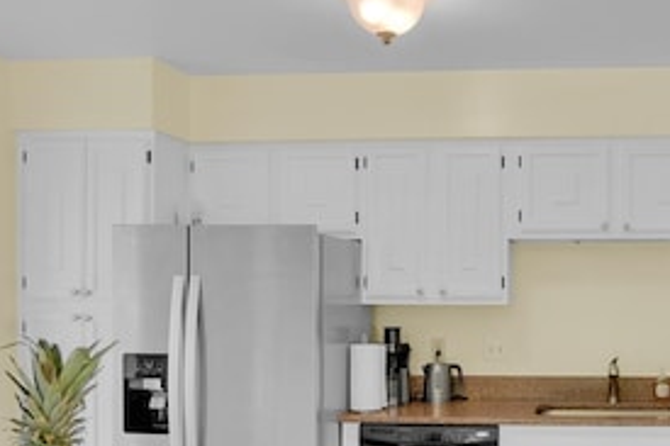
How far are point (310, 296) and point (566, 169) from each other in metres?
1.41

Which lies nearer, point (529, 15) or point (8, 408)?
point (529, 15)

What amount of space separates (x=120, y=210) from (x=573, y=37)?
84.6 inches

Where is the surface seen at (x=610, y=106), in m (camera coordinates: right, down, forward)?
(1.29, -0.55, 4.66)

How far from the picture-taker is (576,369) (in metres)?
4.91

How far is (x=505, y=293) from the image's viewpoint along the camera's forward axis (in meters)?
4.65

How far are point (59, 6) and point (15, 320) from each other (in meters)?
1.52

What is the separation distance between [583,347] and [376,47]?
180cm

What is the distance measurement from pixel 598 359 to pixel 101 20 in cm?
276

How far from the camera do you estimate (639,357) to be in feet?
15.9

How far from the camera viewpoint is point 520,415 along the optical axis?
14.4 feet

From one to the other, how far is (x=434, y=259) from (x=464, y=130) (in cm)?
63

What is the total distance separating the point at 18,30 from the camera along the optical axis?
14.3ft

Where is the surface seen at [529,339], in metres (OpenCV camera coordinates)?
(0.99, 0.59, 4.97)

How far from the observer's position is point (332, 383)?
171 inches

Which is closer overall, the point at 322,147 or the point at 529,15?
the point at 529,15

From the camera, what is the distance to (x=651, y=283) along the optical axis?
487cm

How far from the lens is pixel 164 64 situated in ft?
15.8

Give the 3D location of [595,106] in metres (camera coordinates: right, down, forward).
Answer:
(1.22, -0.55, 4.67)

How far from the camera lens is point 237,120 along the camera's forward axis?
5.02 meters
